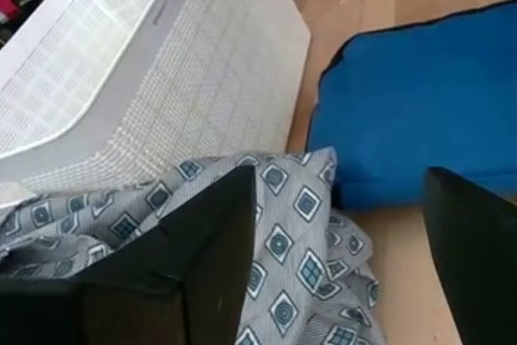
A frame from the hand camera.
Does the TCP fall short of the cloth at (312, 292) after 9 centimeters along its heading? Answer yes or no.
Yes.

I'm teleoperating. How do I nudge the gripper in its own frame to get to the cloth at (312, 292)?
0.1 centimeters to the right, 15.7 centimeters down, 14.2 centimeters forward.

